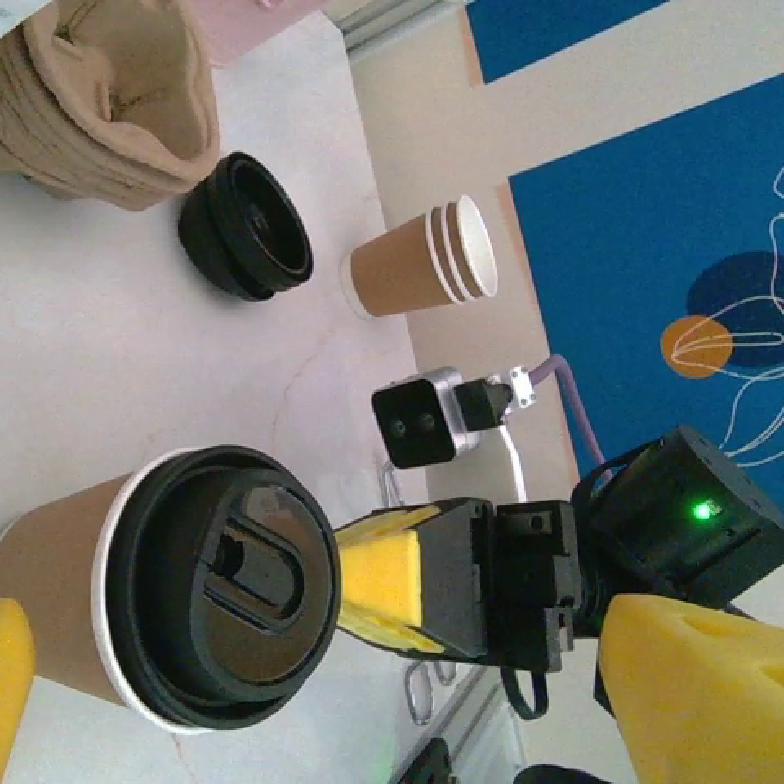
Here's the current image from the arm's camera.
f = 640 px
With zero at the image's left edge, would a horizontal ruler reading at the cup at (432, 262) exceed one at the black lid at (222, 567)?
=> Yes.
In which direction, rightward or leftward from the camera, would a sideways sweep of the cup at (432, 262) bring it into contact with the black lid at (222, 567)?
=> Leftward.
